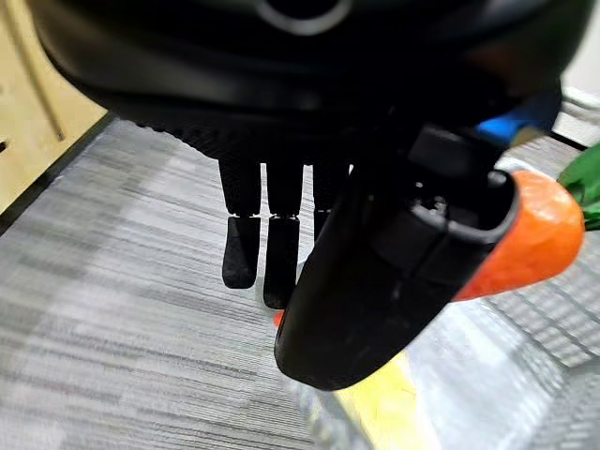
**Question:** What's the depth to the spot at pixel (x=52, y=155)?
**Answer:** ~65.3cm

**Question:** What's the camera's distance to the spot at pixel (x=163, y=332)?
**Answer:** ~61.3cm

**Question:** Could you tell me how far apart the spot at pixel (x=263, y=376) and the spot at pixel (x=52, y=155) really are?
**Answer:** ~69.9cm

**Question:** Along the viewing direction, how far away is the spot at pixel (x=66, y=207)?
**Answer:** ~69.9cm

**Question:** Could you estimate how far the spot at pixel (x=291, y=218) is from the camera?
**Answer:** ~15.2cm

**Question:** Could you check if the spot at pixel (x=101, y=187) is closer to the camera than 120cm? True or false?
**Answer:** true

